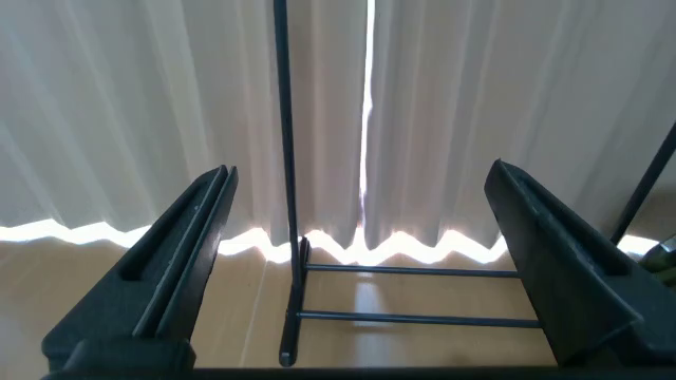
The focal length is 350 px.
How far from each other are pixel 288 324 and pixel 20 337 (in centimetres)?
64.6

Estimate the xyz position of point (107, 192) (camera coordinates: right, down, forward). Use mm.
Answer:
(-685, 13, 1019)

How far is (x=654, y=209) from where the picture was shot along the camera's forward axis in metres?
0.96

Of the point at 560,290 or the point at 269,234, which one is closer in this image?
the point at 560,290

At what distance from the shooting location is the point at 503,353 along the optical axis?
0.81 metres

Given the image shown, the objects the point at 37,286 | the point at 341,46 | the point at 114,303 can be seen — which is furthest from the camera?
the point at 37,286

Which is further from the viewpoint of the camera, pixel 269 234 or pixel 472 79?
pixel 269 234

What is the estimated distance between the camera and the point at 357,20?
0.73 metres

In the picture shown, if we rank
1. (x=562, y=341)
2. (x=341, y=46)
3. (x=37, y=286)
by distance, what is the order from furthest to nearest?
1. (x=37, y=286)
2. (x=341, y=46)
3. (x=562, y=341)

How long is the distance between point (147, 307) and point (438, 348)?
845 mm

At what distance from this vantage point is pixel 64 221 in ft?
3.57

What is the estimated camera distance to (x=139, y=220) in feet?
3.53

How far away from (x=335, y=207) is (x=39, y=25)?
0.82 metres

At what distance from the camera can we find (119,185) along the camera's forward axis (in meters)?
1.00

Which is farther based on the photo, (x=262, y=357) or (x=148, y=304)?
(x=262, y=357)

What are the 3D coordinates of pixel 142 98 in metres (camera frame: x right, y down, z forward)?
(-0.489, -0.226, 0.860)

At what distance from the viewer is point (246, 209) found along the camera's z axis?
41.57 inches

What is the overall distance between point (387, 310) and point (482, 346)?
0.788 ft

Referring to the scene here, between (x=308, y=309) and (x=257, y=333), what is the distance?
14.2 centimetres

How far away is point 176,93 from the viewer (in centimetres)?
85.8

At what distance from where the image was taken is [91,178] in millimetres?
995

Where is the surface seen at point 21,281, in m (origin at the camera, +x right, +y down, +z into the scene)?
(-0.881, 0.261, 0.951)

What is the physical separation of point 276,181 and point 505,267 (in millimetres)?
718
